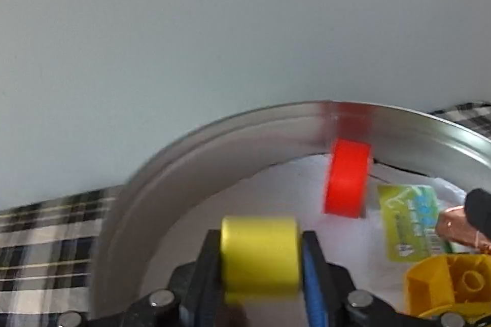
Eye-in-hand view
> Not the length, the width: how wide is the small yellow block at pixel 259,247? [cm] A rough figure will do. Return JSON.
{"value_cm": 3}
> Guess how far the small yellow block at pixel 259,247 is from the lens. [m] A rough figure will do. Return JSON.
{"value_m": 0.10}
